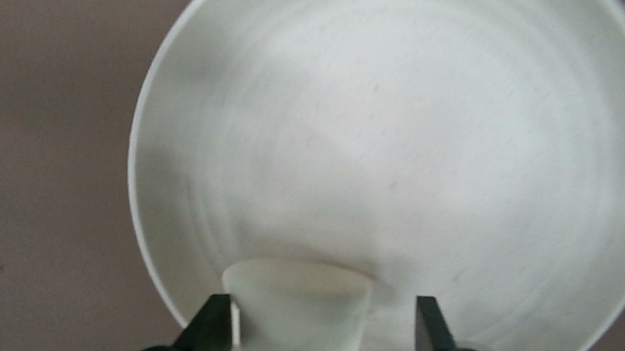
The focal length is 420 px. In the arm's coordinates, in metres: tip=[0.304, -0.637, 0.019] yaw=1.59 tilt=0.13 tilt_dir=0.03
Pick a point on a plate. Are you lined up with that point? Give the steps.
Plate: pixel (411, 98)
Spot straight below the gripper: (322, 329)
Error right in the picture ≈ 0.036 m
Error up in the picture ≈ 0.088 m
Picture right, in the arm's axes = (cos(yaw), sin(yaw)) = (cos(1.59), sin(1.59)) = (-0.019, 1.000)
Picture up, in the arm's axes = (-sin(yaw), cos(yaw)) = (-1.000, -0.019)
Move = error right × picture right + error up × picture up = 0.036 × (-0.019, 1.000) + 0.088 × (-1.000, -0.019) = (-0.089, 0.034) m
Goal = tip + move = (0.304, -0.637) + (-0.089, 0.034) = (0.215, -0.603) m
Length of the move = √((-0.089)² + 0.034²) = 0.095 m
Lined up (within 0.02 m)? 0.095 ≥ 0.02, so no
